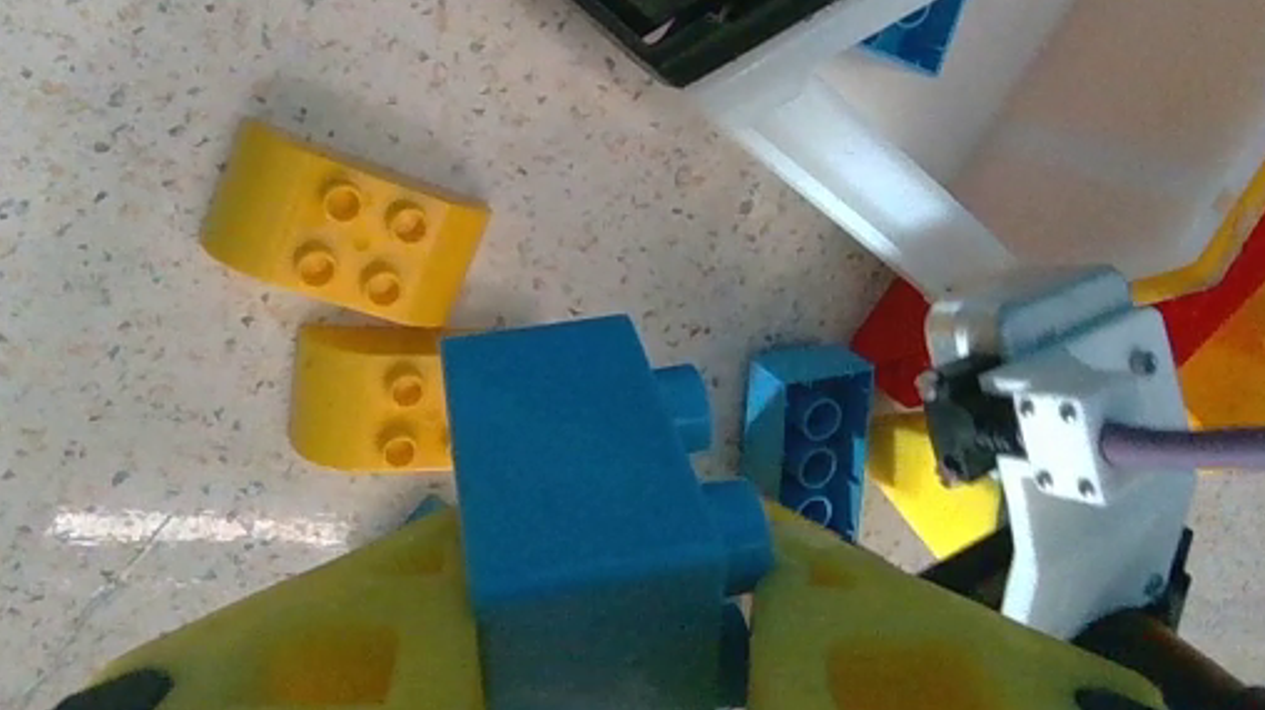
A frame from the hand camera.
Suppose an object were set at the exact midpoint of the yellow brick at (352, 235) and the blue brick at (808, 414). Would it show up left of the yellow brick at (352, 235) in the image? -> No.
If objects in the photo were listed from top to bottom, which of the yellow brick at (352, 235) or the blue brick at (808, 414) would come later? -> The blue brick.
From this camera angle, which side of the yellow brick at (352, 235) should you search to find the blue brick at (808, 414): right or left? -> Right.
